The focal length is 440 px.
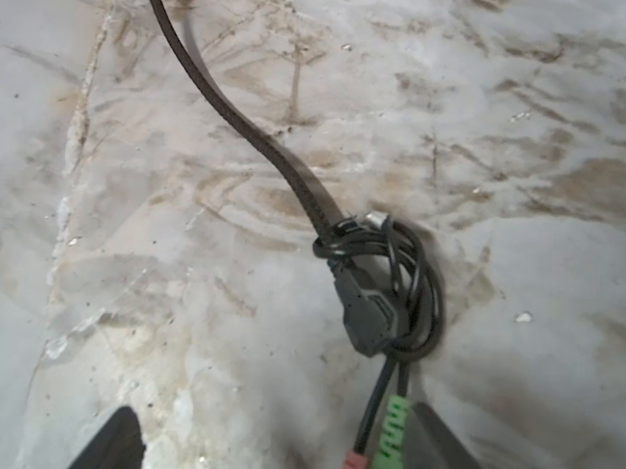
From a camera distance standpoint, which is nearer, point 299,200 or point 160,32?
point 299,200

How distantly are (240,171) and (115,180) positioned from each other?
53 millimetres

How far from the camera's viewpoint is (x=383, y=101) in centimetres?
15.5

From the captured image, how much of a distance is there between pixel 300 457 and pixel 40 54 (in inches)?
7.82

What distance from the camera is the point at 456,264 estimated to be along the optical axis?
13.8 cm

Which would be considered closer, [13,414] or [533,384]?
[533,384]

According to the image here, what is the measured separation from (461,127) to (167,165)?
0.352ft

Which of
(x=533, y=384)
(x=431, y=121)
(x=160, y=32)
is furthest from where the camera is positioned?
(x=160, y=32)

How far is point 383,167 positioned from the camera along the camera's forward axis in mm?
149

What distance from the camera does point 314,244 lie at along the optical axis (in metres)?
0.145

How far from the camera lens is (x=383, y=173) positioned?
0.486 feet

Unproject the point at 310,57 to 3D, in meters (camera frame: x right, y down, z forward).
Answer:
(-0.001, -0.065, 0.164)

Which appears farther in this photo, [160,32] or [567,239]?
[160,32]

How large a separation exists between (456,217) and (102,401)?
0.417 feet

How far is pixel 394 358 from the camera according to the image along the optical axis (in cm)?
13.2

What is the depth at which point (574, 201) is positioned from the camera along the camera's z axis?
0.447 feet

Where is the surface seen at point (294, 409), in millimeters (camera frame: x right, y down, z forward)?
(-6, 47, 136)

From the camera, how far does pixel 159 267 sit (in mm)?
154

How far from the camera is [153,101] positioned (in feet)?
0.567

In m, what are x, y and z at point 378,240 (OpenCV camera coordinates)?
(0.020, 0.001, 0.140)

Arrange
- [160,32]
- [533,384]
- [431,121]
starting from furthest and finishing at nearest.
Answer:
[160,32]
[431,121]
[533,384]

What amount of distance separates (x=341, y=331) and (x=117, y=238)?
8.8 cm

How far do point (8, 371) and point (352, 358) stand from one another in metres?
0.123
